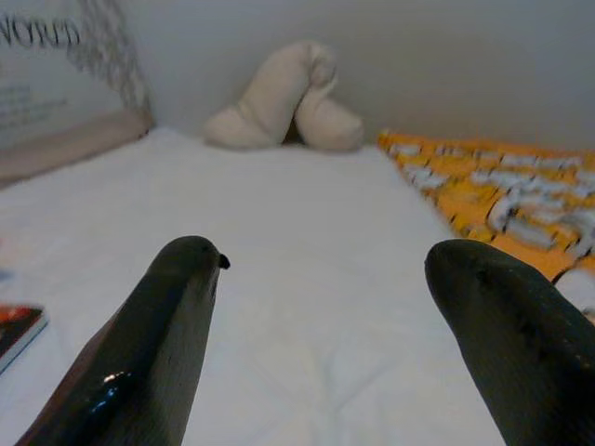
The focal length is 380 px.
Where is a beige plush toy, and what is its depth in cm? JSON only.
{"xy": [278, 98], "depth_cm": 103.1}
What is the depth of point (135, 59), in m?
1.167
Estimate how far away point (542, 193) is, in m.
0.773
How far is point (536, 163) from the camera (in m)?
1.028
